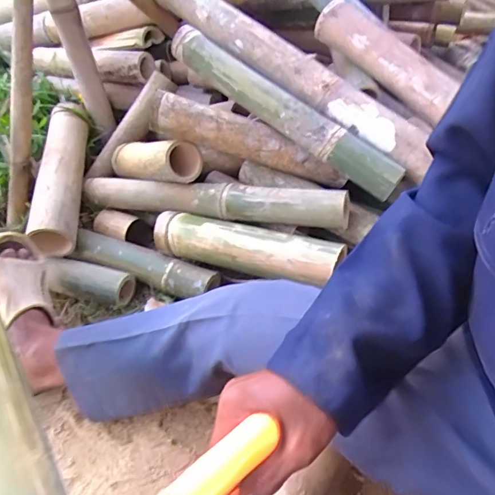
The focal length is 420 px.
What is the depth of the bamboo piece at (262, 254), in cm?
73.7
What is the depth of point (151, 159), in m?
0.81
